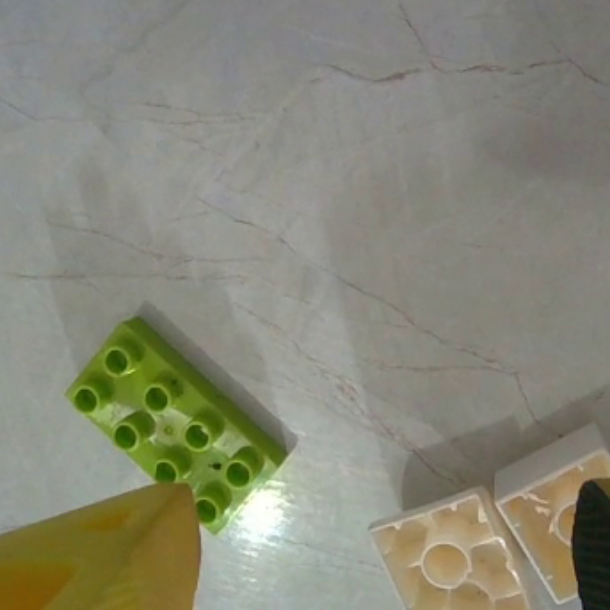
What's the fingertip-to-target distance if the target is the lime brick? Approximately 12.8 centimetres
